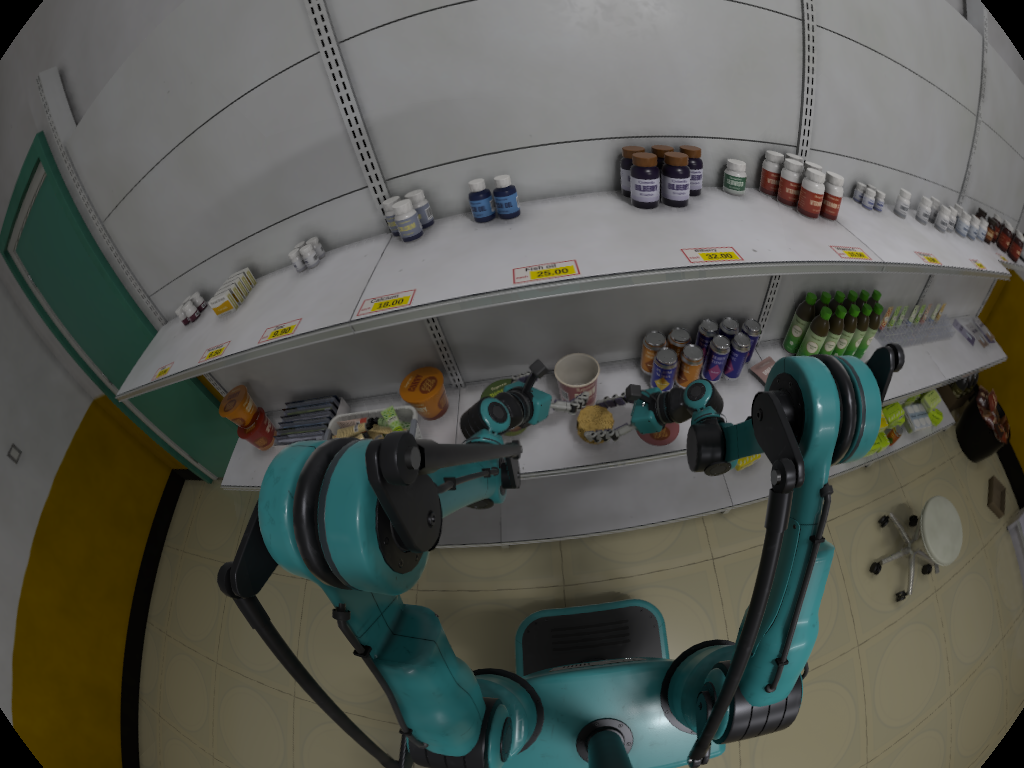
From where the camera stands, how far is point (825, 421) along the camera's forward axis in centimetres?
20.3

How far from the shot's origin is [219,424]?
4.589ft

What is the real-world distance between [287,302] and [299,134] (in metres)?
0.338

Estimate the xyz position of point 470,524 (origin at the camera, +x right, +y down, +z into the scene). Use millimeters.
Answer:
(-164, 556, 1367)

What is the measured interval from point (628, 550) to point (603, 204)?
4.031 feet

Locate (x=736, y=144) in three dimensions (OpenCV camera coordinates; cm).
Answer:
(45.8, -48.8, 53.2)

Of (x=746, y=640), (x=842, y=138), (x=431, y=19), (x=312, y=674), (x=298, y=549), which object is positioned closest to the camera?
(x=298, y=549)

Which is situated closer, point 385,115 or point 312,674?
point 385,115

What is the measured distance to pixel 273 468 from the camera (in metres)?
0.188

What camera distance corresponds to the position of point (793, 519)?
23.7cm

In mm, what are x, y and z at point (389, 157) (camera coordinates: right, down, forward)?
(-232, -428, 572)

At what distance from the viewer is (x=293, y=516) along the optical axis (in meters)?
0.166

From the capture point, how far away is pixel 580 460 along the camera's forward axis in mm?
844

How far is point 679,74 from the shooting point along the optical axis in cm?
44.3

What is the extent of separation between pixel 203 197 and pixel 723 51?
1128mm

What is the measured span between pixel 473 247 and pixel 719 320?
721 millimetres

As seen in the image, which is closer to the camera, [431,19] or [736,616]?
[431,19]

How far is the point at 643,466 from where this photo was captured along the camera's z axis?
4.562ft

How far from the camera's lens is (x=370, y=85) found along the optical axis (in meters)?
0.459

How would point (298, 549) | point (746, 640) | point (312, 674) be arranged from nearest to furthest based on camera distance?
point (298, 549) → point (746, 640) → point (312, 674)

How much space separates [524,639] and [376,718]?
781 millimetres

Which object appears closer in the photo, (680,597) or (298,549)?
(298,549)

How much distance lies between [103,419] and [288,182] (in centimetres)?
237.6
